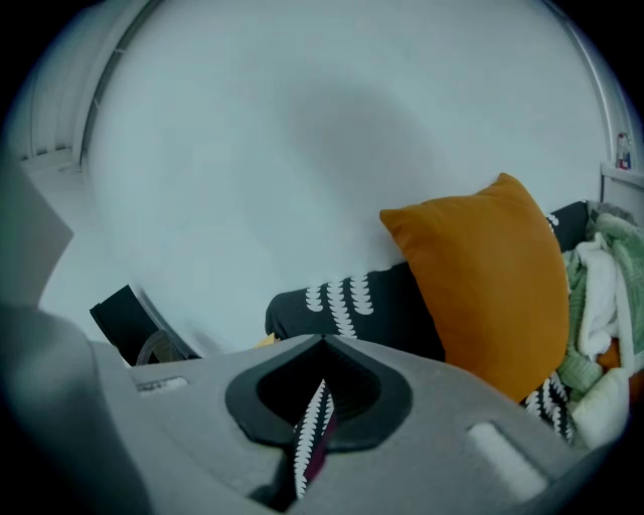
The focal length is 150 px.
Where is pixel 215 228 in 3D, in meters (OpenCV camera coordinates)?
(-0.345, -0.095, 0.423)

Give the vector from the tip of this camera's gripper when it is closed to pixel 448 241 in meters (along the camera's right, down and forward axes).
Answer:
(0.199, -0.079, 0.089)

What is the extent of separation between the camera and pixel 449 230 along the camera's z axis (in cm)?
19.9

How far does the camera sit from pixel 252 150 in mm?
312

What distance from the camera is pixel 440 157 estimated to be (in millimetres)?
252

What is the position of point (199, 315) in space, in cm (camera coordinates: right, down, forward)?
(-66.8, 30.6, 65.8)

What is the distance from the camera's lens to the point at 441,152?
24.7 centimetres

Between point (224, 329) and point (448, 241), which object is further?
point (224, 329)

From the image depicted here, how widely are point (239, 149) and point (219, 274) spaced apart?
0.424 m

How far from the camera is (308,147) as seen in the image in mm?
296

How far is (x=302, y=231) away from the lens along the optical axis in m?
0.386

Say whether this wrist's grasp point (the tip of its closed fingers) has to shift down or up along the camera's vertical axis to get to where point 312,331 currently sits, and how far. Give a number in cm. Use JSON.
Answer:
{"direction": "down", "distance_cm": 15.7}

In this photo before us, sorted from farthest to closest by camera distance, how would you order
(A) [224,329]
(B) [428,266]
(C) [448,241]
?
(A) [224,329], (B) [428,266], (C) [448,241]

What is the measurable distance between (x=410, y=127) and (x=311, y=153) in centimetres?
22.7

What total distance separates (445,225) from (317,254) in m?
0.297

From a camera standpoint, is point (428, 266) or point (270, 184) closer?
point (428, 266)

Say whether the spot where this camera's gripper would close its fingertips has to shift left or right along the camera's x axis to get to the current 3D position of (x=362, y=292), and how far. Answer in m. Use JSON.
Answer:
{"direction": "right", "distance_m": 0.105}

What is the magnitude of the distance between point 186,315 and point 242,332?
42.6 cm

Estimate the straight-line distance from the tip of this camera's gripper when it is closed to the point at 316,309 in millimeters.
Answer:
311

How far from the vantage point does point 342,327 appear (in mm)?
391

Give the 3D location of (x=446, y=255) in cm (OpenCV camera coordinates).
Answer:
(18.9, -0.4, 19.7)

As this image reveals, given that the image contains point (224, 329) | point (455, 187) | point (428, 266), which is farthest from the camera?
point (224, 329)

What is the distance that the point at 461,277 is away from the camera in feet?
0.599

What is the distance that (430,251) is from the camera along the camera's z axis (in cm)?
21.5

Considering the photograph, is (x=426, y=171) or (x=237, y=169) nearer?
(x=426, y=171)

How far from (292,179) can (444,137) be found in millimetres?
368

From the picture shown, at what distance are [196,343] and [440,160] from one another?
1.616 metres
